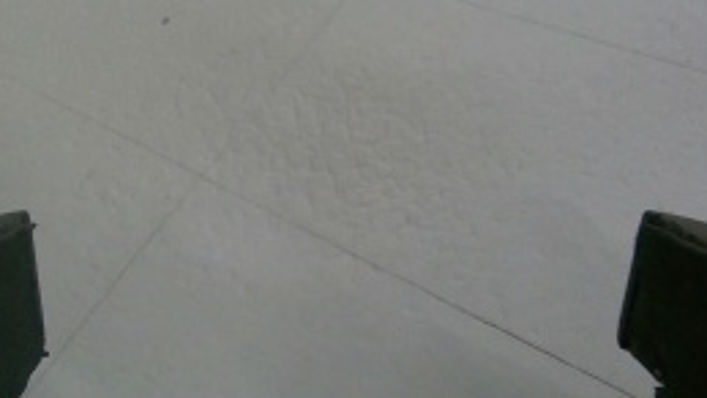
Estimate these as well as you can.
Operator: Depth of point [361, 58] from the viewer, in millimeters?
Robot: 182 mm
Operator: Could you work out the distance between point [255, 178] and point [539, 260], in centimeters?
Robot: 7.5 cm
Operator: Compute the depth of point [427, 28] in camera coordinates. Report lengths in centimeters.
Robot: 18.6 cm
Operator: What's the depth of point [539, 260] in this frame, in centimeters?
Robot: 14.7 cm
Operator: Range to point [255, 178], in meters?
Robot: 0.162 m
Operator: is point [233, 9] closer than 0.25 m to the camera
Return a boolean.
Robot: true
